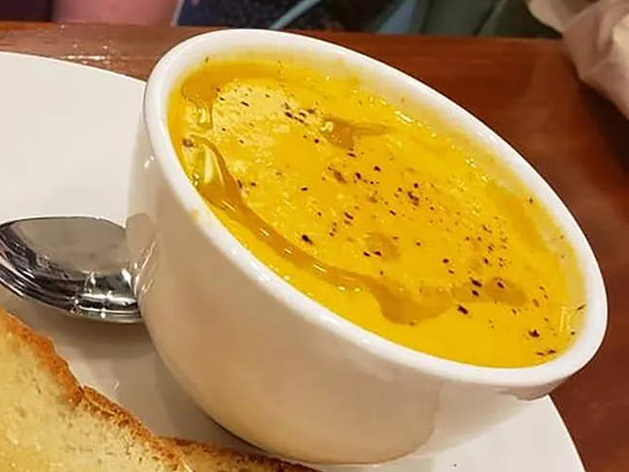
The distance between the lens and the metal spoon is 0.48m.
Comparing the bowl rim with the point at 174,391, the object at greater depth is the point at 174,391.
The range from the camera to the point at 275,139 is 0.45m.
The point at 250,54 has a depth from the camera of 0.48m.
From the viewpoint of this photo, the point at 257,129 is 0.45m away.
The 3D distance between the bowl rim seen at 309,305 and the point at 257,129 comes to 0.06m.
